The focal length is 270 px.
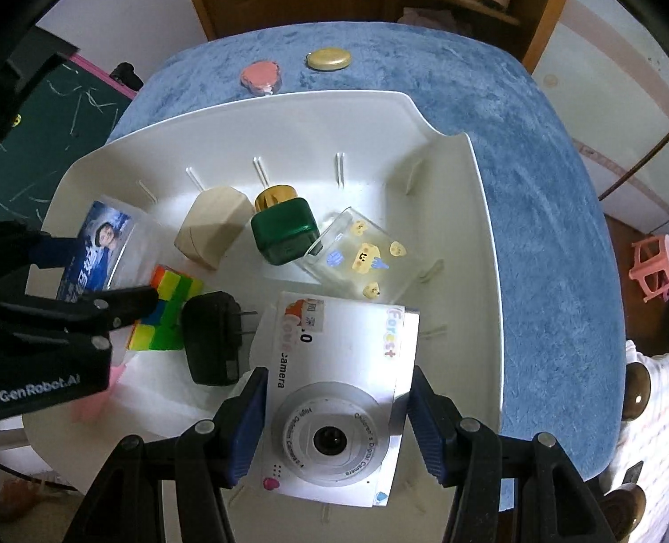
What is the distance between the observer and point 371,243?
0.160m

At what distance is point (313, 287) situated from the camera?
0.184 m

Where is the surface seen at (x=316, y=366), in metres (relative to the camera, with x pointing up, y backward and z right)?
(-0.035, -0.096, -0.007)

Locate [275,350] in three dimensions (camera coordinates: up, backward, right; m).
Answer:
(-0.030, -0.099, -0.023)

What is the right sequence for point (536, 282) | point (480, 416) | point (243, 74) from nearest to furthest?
point (480, 416), point (536, 282), point (243, 74)

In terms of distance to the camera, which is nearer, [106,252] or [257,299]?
[106,252]

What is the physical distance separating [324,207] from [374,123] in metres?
0.075

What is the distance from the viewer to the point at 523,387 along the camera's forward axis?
151 millimetres

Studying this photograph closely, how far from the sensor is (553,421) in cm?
13.9

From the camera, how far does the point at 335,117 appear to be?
5.73 inches

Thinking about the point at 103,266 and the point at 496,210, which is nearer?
the point at 103,266

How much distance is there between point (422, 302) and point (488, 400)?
0.094 meters

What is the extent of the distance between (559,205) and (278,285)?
0.886ft

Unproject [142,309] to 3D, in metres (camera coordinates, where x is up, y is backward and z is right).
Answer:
(-0.017, -0.113, -0.097)

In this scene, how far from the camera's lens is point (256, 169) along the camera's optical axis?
0.192 meters

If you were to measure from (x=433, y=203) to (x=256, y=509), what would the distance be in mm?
222

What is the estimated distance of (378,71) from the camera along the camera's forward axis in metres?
0.264

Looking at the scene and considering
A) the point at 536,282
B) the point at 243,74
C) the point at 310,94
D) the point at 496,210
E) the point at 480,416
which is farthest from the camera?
the point at 243,74

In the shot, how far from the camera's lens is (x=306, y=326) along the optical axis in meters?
0.100

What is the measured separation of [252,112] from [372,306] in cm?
13.3

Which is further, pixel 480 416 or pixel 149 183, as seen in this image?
pixel 149 183

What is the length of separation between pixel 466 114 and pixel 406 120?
0.156 metres

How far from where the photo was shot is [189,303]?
162 millimetres
